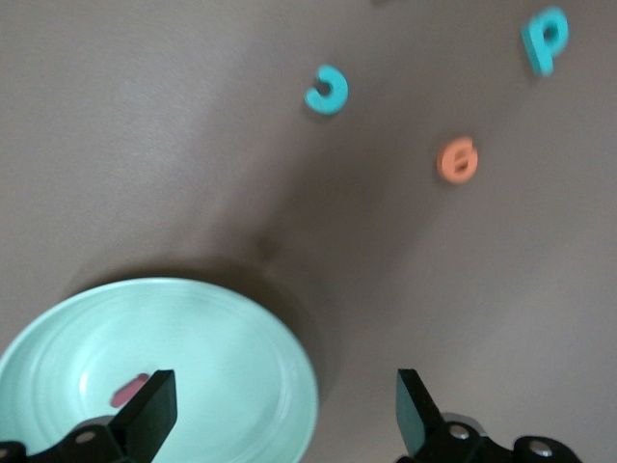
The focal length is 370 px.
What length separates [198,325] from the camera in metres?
0.244

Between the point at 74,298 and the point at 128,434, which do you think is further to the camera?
the point at 74,298

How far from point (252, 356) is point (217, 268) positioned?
66mm

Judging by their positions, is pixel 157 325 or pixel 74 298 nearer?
pixel 74 298

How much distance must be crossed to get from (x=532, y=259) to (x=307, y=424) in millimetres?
206

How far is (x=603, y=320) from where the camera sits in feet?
1.013

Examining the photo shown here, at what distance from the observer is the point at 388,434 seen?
0.306 meters

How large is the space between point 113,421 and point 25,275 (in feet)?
0.524

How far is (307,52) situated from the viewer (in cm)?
21.4

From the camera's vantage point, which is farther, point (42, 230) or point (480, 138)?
point (480, 138)

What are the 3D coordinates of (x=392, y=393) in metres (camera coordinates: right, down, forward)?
(0.064, 0.124, 0.295)

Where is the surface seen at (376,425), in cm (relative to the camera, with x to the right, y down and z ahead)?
(5.3, 15.4, 30.2)

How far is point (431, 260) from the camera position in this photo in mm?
266

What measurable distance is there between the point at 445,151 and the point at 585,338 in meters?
0.213

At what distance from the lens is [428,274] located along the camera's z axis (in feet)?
0.883

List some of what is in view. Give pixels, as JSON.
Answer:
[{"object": "dark red letter", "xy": [129, 390]}]

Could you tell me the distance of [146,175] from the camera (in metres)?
0.219

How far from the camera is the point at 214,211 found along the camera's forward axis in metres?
0.231
